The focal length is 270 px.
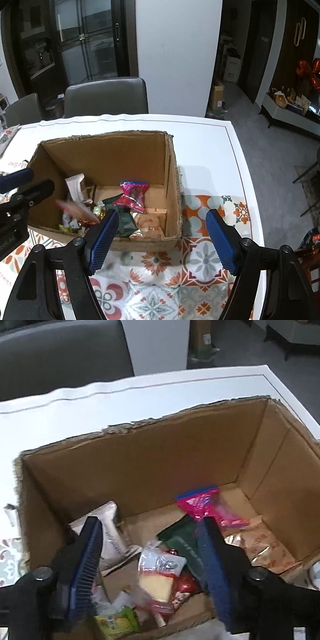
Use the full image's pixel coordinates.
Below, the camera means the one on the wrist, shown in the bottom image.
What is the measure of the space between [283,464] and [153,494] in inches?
5.62

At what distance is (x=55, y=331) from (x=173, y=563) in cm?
48.0

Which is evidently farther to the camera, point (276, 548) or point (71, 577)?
point (276, 548)

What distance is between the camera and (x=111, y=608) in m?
0.235

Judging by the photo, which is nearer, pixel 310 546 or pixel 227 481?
pixel 310 546

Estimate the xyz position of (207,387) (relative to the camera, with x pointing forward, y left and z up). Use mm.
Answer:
(482, -92, 175)

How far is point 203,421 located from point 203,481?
0.342 ft

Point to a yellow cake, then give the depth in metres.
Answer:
[159,578], 0.253 metres

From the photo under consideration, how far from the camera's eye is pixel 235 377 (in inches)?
19.97

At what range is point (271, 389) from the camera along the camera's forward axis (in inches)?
19.33

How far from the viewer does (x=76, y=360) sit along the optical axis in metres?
0.481

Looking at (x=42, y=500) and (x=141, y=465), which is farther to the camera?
(x=141, y=465)

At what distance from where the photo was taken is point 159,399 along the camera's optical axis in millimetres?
458

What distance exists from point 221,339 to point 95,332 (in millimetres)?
2025

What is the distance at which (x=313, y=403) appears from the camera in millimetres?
1618

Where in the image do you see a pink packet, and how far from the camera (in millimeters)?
[203,504], 290 millimeters

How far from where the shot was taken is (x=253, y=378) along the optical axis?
1.668 ft

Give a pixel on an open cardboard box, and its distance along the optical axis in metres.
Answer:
[283, 460], 0.245 metres

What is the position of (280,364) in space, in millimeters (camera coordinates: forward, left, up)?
(1899, -1009, 934)

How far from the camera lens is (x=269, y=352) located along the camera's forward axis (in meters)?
2.001
